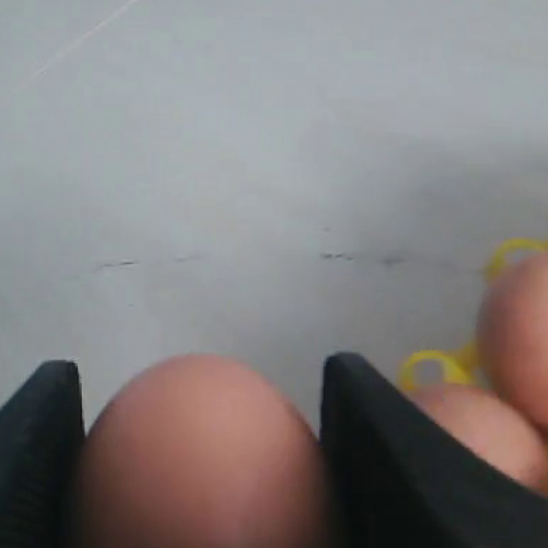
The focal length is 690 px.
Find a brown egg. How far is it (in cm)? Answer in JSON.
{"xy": [204, 486], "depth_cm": 8.8}
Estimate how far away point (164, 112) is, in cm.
45.7
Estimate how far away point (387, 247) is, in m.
0.300
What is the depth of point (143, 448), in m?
0.093
